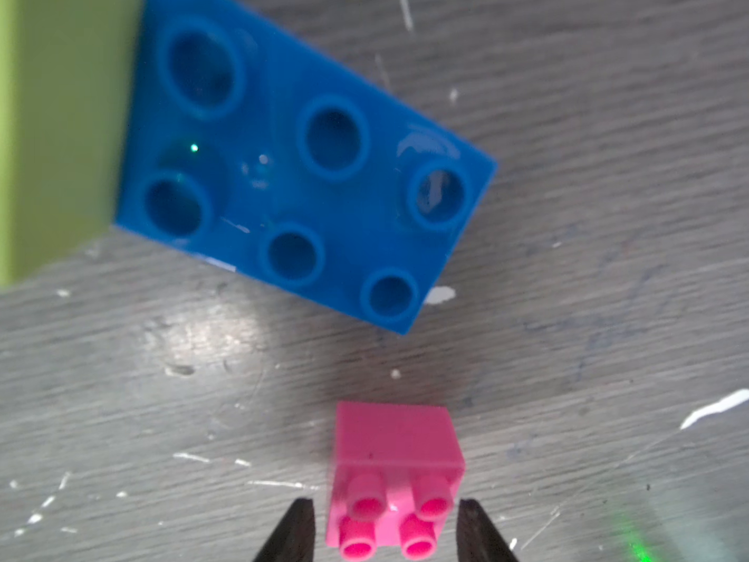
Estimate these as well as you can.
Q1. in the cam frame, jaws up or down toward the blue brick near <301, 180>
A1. up

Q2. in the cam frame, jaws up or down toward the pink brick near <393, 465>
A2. up

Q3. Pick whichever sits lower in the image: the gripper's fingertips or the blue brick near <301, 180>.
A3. the gripper's fingertips

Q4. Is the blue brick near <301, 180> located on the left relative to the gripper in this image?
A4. yes

